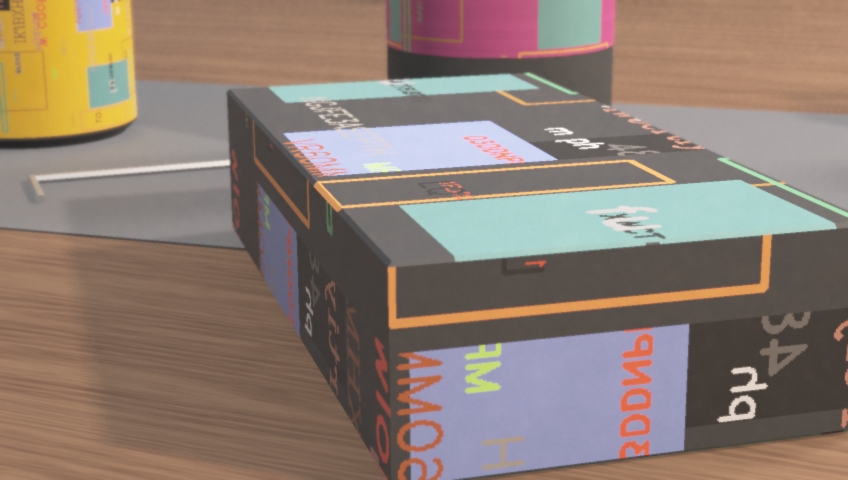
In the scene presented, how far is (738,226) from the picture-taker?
0.26 metres

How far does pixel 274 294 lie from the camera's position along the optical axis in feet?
1.16

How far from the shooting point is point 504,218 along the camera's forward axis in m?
0.27

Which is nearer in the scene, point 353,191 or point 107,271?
point 353,191

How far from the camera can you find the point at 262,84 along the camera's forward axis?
2.177 feet

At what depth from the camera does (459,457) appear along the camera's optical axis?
250 millimetres

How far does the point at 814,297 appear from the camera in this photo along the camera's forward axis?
262 millimetres

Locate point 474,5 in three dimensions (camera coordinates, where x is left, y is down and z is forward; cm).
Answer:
(-1.6, -7.3, 45.5)

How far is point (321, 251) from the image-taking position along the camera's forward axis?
29.1 cm

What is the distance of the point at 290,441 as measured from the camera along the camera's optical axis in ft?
0.89

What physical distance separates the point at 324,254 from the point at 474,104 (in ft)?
0.33

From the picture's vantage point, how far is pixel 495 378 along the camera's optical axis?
248mm

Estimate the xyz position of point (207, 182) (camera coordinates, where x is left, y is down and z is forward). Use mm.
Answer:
(70, -19, 473)

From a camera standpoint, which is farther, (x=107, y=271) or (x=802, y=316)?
(x=107, y=271)

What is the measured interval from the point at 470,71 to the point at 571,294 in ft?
0.73

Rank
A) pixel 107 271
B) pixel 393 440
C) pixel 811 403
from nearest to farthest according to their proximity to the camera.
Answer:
pixel 393 440, pixel 811 403, pixel 107 271

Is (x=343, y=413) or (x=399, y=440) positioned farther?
(x=343, y=413)

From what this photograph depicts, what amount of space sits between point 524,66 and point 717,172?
0.17 metres

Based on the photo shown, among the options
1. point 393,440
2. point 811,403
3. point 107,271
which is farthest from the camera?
point 107,271

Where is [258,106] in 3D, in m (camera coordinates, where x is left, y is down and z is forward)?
(0.042, -0.034, 0.377)

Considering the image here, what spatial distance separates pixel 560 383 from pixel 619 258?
0.078 feet

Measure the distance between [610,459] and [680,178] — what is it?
65 mm

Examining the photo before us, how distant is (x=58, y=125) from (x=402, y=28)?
13.5 centimetres
